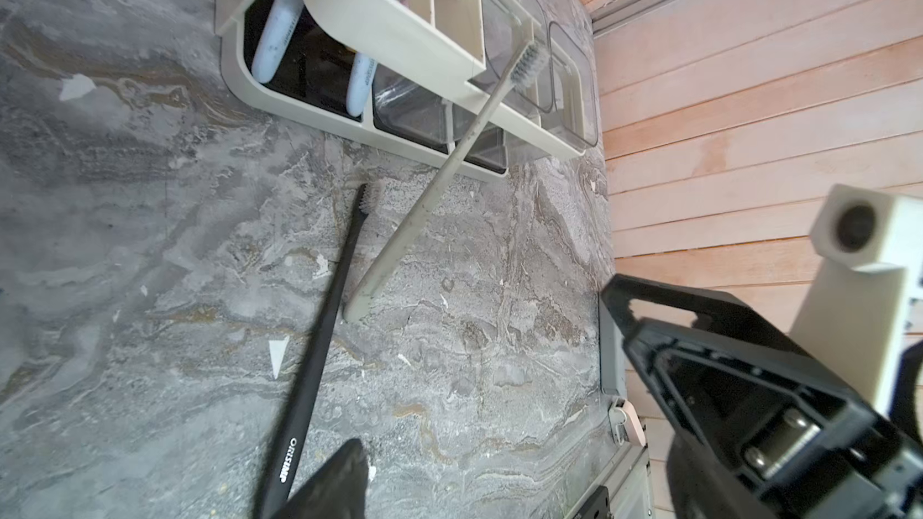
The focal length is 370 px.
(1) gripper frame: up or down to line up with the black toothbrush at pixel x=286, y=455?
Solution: down
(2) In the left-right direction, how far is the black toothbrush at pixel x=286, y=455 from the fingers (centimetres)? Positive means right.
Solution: -11.8
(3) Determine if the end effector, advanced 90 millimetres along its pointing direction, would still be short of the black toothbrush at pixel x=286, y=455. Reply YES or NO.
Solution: NO
